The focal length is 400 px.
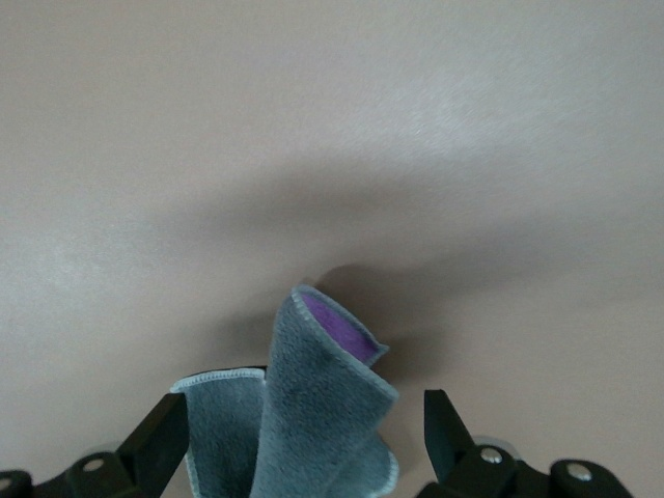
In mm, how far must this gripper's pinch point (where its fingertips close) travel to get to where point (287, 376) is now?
33

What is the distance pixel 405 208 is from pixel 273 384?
0.116 meters

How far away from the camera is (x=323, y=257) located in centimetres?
23.2

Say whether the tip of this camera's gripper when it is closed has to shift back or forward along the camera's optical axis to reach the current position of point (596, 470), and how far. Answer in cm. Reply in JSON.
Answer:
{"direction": "back", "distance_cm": 7.0}

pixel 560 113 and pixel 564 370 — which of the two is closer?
pixel 560 113

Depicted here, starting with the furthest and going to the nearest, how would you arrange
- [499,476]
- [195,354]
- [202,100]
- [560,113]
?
[195,354]
[202,100]
[560,113]
[499,476]

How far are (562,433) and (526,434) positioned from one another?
0.020 m

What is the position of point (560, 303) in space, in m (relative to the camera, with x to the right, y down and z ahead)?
(0.125, 0.029, 0.219)

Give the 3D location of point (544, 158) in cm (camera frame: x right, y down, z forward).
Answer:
(10.9, -4.8, 20.7)

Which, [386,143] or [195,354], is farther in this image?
[195,354]

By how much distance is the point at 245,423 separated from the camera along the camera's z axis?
25.3 cm

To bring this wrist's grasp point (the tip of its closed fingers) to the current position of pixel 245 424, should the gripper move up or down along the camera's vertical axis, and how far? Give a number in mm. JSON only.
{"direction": "down", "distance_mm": 51}

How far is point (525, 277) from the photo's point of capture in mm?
220

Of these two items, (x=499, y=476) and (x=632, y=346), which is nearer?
(x=499, y=476)

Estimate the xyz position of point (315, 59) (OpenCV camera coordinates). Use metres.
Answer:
(-0.010, -0.102, 0.213)

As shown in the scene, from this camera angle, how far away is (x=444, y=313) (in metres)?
0.229

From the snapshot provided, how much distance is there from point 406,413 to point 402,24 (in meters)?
0.219

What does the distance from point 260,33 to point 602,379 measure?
268 mm

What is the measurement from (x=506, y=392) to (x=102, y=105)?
0.949 ft

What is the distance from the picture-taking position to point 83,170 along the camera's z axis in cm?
24.0

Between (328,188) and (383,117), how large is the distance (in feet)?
0.157

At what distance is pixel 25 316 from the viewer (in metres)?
0.263

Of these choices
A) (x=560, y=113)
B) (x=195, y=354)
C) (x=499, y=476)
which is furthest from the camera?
(x=195, y=354)

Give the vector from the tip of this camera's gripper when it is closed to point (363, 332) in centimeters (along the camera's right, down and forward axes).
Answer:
(2.8, -1.3, 6.7)

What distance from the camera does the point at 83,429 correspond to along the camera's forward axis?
0.898 feet

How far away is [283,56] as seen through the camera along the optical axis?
0.214 metres

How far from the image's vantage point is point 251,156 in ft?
0.743
